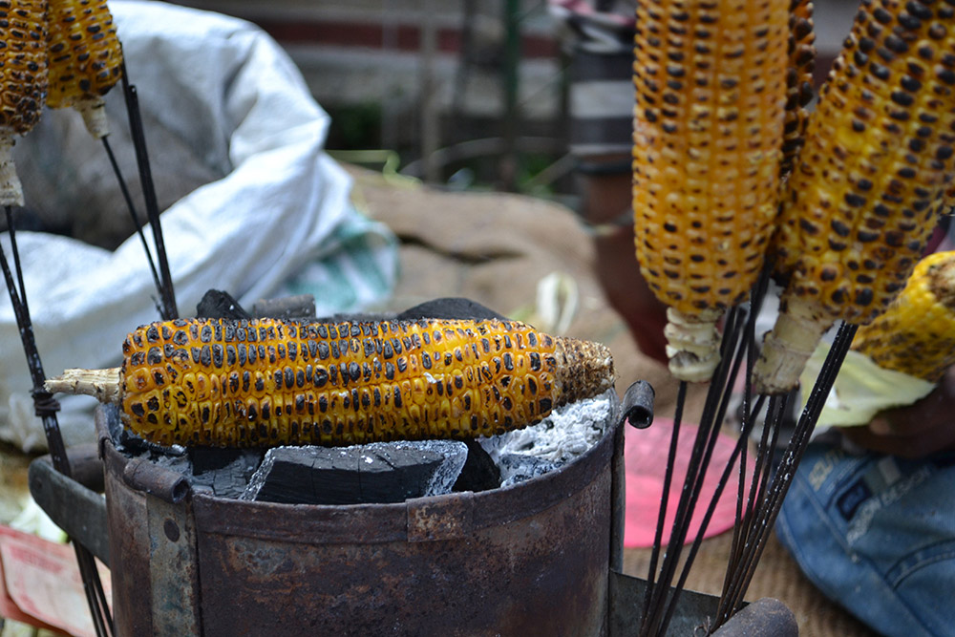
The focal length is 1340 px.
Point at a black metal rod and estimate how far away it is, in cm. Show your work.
Pixel: (149, 196)
Endpoints: (124, 62), (172, 318)
Size in pixels = √((172 − 124)² + (318 − 62)²) = 260 px
True size ≈ 11.6 cm
Depth = focal length × true size ÷ size in pixels = 1340 × 11.6 ÷ 260 = 59.8 cm
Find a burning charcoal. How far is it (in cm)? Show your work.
Pixel: (356, 473)
Endpoints: (249, 482), (463, 463)
Size in pixels = √((463 − 249)² + (482 − 463)²) = 215 px
True size ≈ 8.0 cm
Depth = focal length × true size ÷ size in pixels = 1340 × 8.0 ÷ 215 = 49.9 cm
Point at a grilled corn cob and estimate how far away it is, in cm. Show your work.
Pixel: (346, 380)
Endpoints: (52, 388), (609, 372)
Size in pixels = √((609 − 52)² + (388 − 372)²) = 557 px
True size ≈ 21.4 cm
Depth = focal length × true size ÷ size in pixels = 1340 × 21.4 ÷ 557 = 51.5 cm
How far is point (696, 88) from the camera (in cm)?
40.3
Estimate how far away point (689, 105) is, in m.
0.405
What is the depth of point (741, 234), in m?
0.415
